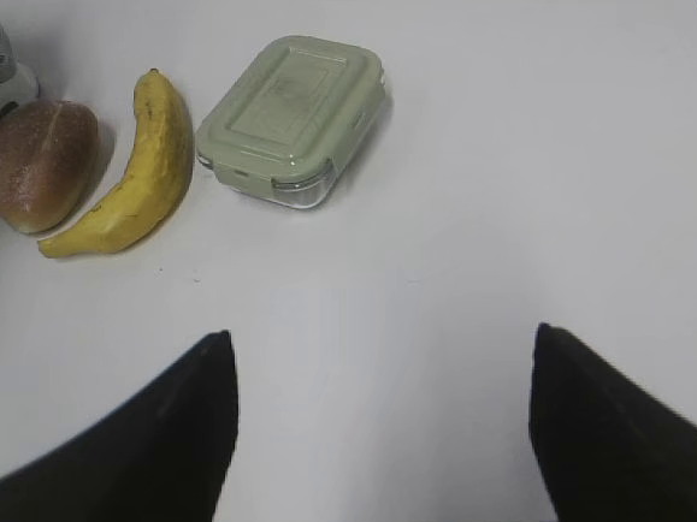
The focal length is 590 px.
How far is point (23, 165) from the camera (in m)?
0.41
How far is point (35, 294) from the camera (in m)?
0.41
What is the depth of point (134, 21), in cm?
58.0
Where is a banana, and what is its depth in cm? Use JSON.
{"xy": [151, 188], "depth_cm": 41.8}
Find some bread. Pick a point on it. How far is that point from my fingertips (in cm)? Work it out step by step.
Where the fingertips would meet: pixel (382, 371), depth: about 12.1 cm
Bread: pixel (49, 137), depth: about 41.7 cm
Forward = object depth - fingertip depth = 41.7 - 12.1 = 29.6 cm
Right of the fingertips: about -23.6 cm
Down from the fingertips: about -10.3 cm
Total distance = sqrt(forward^2 + right^2 + down^2) = sqrt(29.6^2 + (-23.6)^2 + (-10.3)^2) = 39.2 cm
